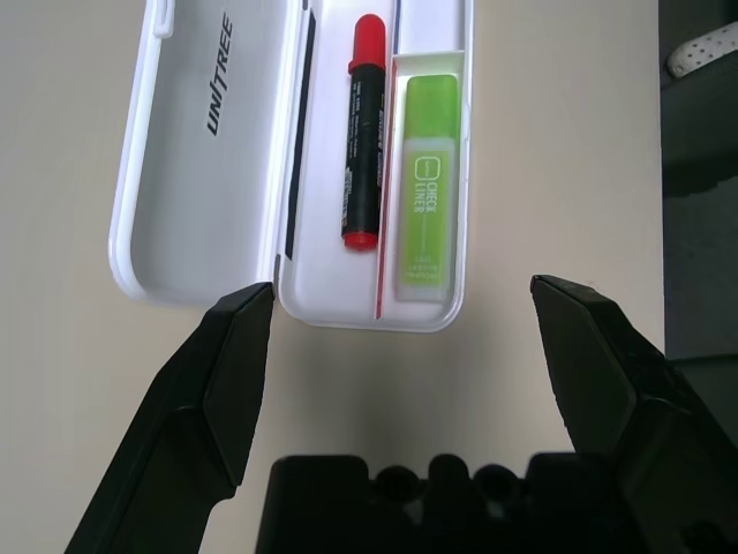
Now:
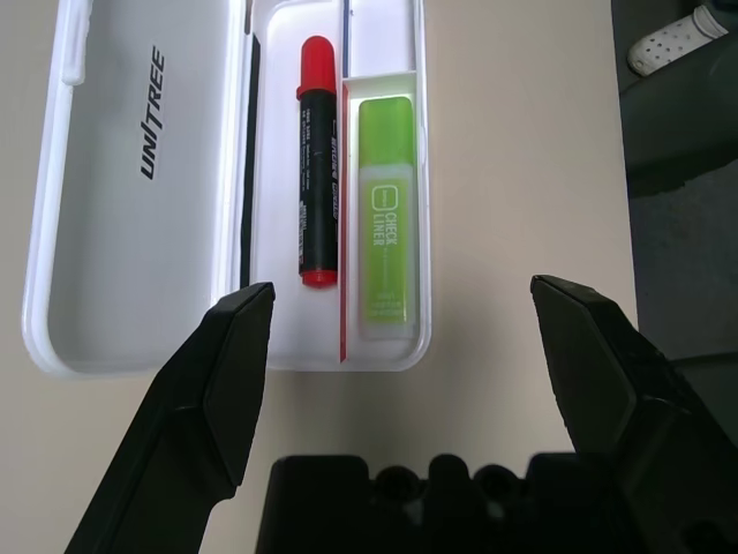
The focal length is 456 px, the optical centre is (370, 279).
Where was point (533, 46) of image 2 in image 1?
[578, 32]
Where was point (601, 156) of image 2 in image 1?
[638, 140]
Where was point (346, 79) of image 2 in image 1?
[396, 55]
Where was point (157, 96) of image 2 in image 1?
[224, 59]
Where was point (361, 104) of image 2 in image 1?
[409, 80]
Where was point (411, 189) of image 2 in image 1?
[452, 162]
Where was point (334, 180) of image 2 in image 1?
[380, 150]
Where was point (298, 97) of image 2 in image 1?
[349, 71]
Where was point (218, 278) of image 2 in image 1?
[266, 235]
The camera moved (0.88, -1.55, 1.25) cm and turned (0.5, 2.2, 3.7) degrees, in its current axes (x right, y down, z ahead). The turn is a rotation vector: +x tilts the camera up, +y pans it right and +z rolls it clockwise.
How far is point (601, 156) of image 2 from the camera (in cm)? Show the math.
Match in image 1: (638, 140)
Lens distortion: small
With the camera's turn undone = (638, 140) rotated by (-0.5, -2.2, -3.7) degrees = (605, 131)
Shift in y = 131 - 156 = -25 px
Pixels from centre = 131 - 279 = -148 px
Depth = (focal length * move down - pixels from centre * move ahead) / shift = (456 * (-1.55) - (-148) * 1.25) / (-25) = (-706.8 - (-185)) / (-25) = -521.8 / (-25) = 20.9 cm
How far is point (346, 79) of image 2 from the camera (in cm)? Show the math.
Match in image 1: (396, 55)
Lens distortion: small
With the camera's turn undone = (396, 55) rotated by (-0.5, -2.2, -3.7) degrees = (364, 59)
Shift in y = 59 - 79 = -20 px
Pixels from centre = 59 - 279 = -220 px
Depth = (focal length * move down - pixels from centre * move ahead) / shift = (456 * (-1.55) - (-220) * 1.25) / (-20) = (-706.8 - (-275)) / (-20) = -431.8 / (-20) = 21.6 cm
